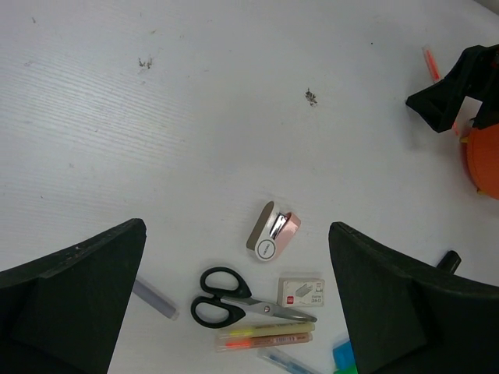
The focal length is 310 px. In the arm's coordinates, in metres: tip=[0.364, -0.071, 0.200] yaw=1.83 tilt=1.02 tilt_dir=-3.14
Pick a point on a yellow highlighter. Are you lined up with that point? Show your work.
Yellow highlighter: pixel (299, 327)
Where the gripper would land, going straight down: (174, 221)
Offset right in the image ≈ 0.145 m
Offset up in the image ≈ -0.124 m
Image right, in the arm's axes = (cos(yaw), sin(yaw)) = (cos(1.83), sin(1.83)) = (-0.256, 0.967)
Image up, in the arm's axes = (-sin(yaw), cos(yaw)) = (-0.967, -0.256)
Move = offset right · image right + offset up · image up = 0.145 · (-0.256, 0.967) + (-0.124) · (-0.967, -0.256) = (0.083, 0.172) m
New position = tip + move = (0.364, -0.071) + (0.083, 0.172) = (0.447, 0.101) m
Length of the move = √(0.083² + 0.172²) = 0.191 m
Lined up (within 0.02 m)? 0.191 ≥ 0.02, so no
